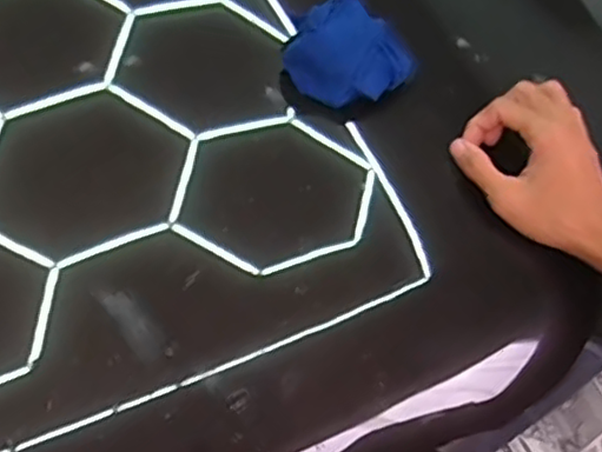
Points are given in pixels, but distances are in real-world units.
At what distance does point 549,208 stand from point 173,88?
4.169 ft

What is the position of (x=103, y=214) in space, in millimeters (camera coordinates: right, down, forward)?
(-429, -24, 1584)

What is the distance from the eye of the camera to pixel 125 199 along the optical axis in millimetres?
1577

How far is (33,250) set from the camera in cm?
151.1

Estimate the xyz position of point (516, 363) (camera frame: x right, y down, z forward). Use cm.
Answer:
(24.8, 15.8, 83.2)

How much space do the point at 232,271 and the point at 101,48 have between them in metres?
0.634

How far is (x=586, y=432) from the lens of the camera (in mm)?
535

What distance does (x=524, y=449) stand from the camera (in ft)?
1.705

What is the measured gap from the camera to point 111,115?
5.114 ft

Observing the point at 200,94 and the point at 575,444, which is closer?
the point at 575,444

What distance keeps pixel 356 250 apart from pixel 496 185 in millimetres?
957

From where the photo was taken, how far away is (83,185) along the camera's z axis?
1.573m

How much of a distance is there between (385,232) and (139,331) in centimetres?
106.1

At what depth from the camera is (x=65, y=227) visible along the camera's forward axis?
1579 millimetres

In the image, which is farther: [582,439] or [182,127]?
[182,127]

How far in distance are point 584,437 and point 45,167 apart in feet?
4.297

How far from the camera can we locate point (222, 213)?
156.7 cm

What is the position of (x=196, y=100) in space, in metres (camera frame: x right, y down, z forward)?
(-0.239, -0.286, 1.657)

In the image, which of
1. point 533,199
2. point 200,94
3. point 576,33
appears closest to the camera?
point 533,199

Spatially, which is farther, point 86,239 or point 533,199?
point 86,239

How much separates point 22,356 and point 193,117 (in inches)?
25.73

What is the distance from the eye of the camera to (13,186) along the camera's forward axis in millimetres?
1562

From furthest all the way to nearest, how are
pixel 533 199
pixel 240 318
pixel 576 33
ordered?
pixel 240 318 → pixel 576 33 → pixel 533 199
